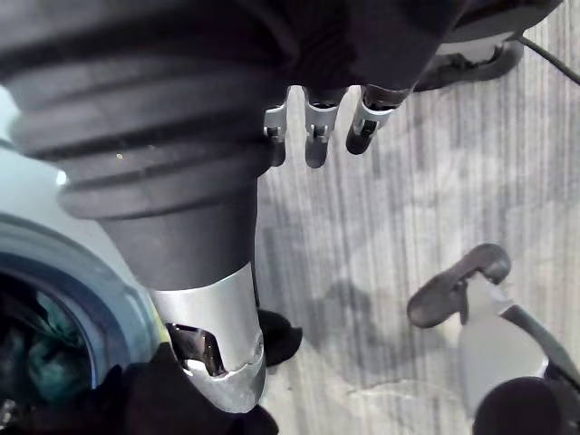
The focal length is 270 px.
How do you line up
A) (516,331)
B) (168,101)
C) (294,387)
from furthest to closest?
1. (294,387)
2. (516,331)
3. (168,101)

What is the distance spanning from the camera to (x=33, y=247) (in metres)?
0.27

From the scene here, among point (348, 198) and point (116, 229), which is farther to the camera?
point (348, 198)

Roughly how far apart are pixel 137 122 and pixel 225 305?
0.04 m

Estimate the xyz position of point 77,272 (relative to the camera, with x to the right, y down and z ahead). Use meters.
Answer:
(-0.224, 0.048, 0.295)

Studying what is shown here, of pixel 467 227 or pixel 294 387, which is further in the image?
pixel 294 387

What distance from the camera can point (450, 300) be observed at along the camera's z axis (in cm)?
45.1

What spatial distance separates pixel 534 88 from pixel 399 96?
0.45 metres

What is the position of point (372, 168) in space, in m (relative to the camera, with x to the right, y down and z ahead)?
(0.150, -0.101, 0.462)

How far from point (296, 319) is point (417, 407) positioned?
0.28m

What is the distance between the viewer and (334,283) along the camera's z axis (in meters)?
0.52

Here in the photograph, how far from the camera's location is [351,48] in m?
0.06

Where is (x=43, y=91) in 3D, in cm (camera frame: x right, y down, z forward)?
(-3.7, -2.1, 4.1)

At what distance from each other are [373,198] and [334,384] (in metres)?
0.39

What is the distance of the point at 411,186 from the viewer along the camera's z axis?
0.45m

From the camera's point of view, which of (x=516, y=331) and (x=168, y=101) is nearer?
(x=168, y=101)

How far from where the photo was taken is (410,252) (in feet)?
1.56

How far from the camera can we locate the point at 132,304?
0.33 m

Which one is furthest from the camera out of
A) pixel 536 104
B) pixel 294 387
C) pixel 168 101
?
pixel 294 387

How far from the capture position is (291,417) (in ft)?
1.99

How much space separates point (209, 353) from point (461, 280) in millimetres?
478

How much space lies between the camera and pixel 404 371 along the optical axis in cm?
51.9

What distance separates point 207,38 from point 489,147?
1.665ft
